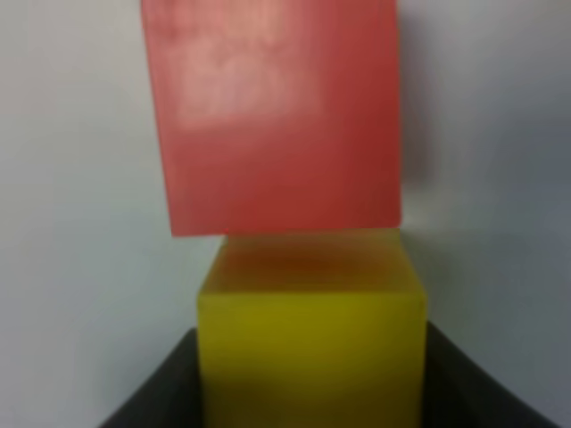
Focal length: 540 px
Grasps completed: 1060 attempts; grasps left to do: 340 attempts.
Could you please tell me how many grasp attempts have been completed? 1060 grasp attempts have been completed.
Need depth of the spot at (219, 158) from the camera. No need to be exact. 88 mm
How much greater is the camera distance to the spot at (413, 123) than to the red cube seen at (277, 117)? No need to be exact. 51 mm
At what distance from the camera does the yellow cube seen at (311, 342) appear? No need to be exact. 95 mm
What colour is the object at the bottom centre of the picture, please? Yellow
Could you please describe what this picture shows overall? A red block and a yellow block are seen close up, touching or nearly touching, against a plain pale grey surface. The yellow one is at the bottom, between dark parts that look like gripper fingers. The picture is slightly blurry.
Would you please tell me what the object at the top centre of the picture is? A red block
